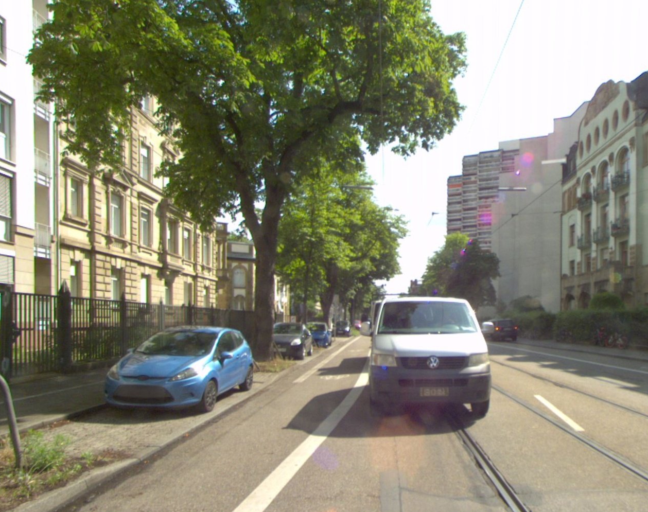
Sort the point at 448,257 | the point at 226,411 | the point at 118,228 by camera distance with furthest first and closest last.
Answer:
the point at 448,257 > the point at 118,228 > the point at 226,411

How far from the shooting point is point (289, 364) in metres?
15.9

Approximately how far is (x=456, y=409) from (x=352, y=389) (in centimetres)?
511

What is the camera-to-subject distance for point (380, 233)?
29.7m

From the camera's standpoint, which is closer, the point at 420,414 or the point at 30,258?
the point at 420,414

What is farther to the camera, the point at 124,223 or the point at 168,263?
the point at 168,263

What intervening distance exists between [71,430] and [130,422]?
2.90ft

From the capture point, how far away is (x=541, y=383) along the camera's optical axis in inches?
424

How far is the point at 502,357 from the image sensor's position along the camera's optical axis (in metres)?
17.9

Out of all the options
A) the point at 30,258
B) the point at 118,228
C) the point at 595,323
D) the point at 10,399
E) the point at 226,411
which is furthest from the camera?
the point at 118,228

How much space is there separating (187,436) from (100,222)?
20.7 meters

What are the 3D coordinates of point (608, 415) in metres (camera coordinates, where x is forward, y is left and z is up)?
(6.88, -4.81, -2.63)

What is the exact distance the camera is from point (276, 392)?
37.1 feet

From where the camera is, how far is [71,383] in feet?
40.1

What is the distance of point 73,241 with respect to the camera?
2385cm

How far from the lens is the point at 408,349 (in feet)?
22.3

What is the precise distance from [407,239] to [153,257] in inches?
610

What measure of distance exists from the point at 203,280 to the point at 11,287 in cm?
1823

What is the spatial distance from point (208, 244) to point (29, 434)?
110 feet

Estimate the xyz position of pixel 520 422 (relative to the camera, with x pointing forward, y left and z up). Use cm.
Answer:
(665, -308, -258)

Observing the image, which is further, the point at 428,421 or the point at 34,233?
the point at 34,233

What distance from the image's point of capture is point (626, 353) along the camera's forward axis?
18.6 metres

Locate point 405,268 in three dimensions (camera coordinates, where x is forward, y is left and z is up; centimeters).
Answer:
(6024, -1092, -160)
